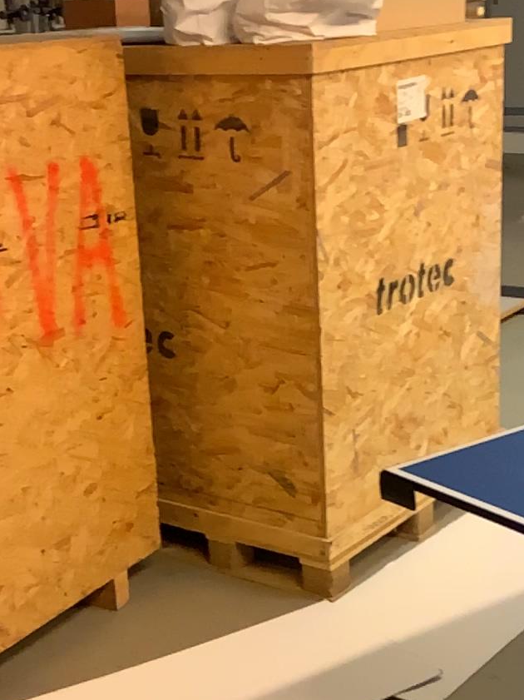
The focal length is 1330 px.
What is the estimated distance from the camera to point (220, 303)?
3358 millimetres

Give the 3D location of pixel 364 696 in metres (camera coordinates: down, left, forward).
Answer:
(0.76, -0.23, 2.90)

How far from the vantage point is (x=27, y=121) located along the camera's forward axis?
2.88 metres

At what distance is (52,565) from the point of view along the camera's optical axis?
3.10m

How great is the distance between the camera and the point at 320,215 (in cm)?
320

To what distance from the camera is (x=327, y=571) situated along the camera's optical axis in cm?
341

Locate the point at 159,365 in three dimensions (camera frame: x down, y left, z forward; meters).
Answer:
(0.04, 0.28, 3.57)

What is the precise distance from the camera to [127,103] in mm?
3327

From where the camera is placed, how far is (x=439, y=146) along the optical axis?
354 centimetres

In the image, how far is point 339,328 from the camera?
329 centimetres

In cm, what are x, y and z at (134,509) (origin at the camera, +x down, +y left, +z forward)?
(41, 33, 338)

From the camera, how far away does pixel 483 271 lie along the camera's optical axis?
3854 mm
